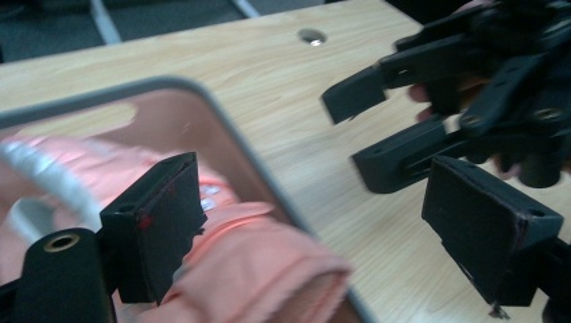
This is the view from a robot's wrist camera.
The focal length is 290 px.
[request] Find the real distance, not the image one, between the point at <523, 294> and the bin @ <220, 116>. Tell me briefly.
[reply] About 20.4 centimetres apart.
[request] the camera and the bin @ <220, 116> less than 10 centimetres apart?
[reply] Nope.
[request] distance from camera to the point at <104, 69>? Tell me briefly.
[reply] 36.7 centimetres, roughly.
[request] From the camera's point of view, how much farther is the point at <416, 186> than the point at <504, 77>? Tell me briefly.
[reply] By about 21.0 centimetres.
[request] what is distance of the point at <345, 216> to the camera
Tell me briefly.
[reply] The camera is 29.3 centimetres from the point at <345, 216>.
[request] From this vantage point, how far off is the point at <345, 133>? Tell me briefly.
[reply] It's roughly 36.4 centimetres from the lens.
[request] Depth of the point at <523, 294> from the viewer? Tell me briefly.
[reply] It's 6.8 centimetres away.
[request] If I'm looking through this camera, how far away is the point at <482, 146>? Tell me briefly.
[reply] Looks like 11.1 centimetres.
